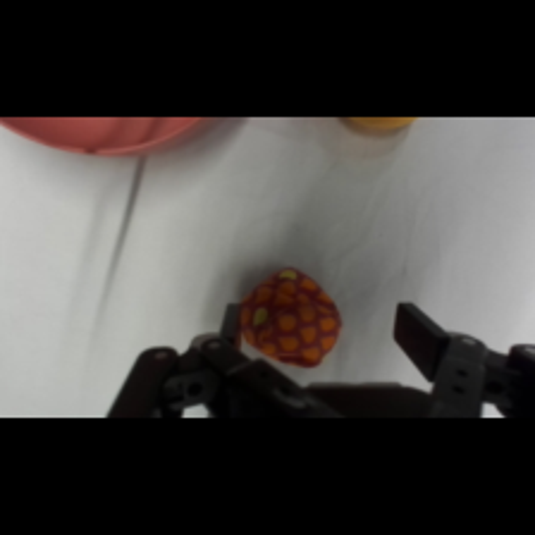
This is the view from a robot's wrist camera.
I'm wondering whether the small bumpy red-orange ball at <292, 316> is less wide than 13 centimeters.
yes
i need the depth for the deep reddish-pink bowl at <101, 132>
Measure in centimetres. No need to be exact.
19 centimeters from the camera.
